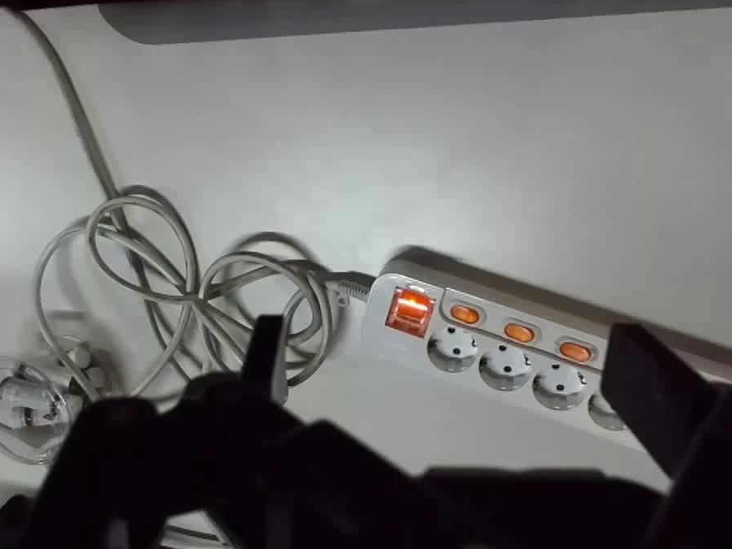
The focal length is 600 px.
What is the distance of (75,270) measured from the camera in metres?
0.588

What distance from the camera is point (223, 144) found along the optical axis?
50.7 cm

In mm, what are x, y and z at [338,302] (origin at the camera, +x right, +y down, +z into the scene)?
(-24, 24, 516)

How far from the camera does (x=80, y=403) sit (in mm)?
612

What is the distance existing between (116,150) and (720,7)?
0.478 m

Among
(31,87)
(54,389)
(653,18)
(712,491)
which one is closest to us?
(712,491)

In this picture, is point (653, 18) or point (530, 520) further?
point (653, 18)

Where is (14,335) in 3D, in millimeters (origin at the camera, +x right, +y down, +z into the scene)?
(-384, 66, 632)

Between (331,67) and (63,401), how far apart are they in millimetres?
423

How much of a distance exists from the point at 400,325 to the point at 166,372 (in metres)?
0.269

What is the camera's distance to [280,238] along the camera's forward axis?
0.523 metres

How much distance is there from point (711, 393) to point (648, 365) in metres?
0.015

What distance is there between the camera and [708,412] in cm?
12.1

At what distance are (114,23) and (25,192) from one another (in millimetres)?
194

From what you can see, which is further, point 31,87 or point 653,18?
point 31,87

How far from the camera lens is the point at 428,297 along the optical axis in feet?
1.528

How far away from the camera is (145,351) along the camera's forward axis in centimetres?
60.1

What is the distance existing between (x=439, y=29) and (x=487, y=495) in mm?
408

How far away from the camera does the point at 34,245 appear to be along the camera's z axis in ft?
1.925

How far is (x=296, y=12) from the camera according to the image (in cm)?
45.8

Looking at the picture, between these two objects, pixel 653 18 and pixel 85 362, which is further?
pixel 85 362

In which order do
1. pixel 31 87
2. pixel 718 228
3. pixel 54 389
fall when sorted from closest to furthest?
pixel 718 228
pixel 31 87
pixel 54 389

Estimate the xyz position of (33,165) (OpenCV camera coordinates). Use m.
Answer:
(-0.319, -0.105, 0.556)
